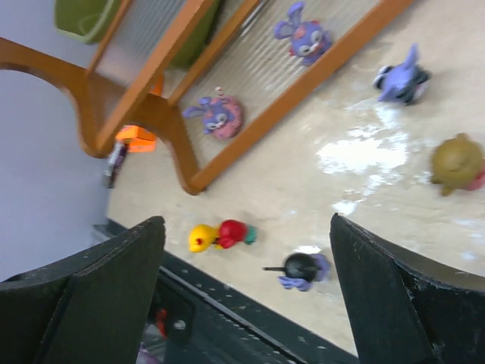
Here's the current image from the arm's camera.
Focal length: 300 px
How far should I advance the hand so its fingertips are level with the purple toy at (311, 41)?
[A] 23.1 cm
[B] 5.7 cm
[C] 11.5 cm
A
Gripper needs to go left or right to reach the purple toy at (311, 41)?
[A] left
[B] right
B
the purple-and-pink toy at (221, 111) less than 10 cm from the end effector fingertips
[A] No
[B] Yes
A
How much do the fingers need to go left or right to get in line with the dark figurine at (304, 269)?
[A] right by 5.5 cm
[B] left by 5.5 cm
A
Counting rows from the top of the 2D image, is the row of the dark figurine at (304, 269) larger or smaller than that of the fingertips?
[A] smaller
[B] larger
B
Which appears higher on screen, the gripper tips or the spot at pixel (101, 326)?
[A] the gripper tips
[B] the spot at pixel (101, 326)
A
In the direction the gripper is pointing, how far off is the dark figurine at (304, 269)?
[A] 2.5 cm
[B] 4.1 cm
B
